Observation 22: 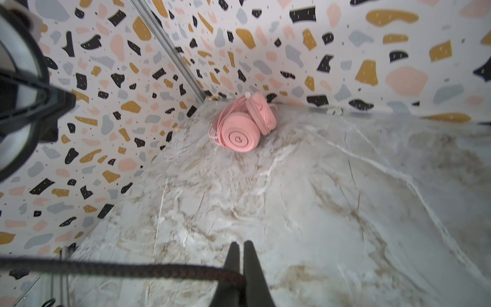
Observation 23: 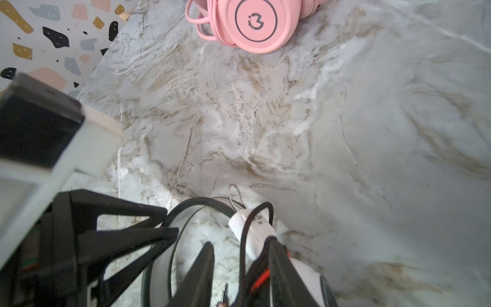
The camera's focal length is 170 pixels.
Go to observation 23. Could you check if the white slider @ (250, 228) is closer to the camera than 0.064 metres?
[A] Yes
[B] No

[B] No

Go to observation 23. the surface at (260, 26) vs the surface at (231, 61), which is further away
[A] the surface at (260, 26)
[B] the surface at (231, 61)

[B] the surface at (231, 61)

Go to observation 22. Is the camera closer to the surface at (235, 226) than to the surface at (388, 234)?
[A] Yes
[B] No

[B] No

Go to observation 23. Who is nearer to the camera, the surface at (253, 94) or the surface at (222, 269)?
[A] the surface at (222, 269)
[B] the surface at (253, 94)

[A] the surface at (222, 269)

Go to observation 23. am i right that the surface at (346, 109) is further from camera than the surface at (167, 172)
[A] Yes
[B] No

[B] No

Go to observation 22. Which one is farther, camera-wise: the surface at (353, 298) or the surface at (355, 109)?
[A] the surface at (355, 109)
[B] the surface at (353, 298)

[A] the surface at (355, 109)

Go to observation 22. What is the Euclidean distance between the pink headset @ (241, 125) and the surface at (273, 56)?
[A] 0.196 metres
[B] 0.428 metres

[A] 0.196 metres

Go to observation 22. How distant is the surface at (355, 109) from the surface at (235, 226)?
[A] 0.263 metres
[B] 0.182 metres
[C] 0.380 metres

[C] 0.380 metres

